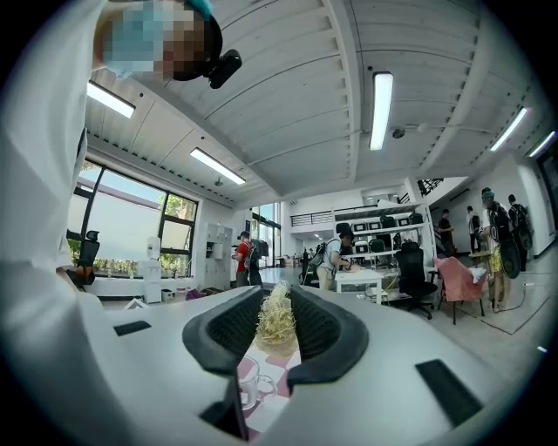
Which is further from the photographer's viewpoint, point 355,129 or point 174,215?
point 174,215

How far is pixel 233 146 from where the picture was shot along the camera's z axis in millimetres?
2043

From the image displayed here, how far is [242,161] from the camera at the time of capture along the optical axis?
227.2 cm

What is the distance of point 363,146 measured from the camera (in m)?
1.992

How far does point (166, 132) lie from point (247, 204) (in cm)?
292.6

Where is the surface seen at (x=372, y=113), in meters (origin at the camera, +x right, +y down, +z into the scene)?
(1.101, -1.246, 1.071)

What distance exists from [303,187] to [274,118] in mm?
2073

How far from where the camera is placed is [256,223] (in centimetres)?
498.8

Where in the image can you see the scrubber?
[275, 327]

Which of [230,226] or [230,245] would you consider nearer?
[230,245]

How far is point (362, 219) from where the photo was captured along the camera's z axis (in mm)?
2670

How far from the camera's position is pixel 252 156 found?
239.3 cm

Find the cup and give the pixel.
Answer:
(249, 379)

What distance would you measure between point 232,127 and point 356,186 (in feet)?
9.538

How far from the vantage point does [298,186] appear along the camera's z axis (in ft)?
11.529

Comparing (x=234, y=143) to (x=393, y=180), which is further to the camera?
(x=393, y=180)

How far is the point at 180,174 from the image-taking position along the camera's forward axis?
270.9 cm

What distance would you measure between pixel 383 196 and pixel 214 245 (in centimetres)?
899.8

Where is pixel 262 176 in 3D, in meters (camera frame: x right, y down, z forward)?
(-0.327, -0.998, 2.840)
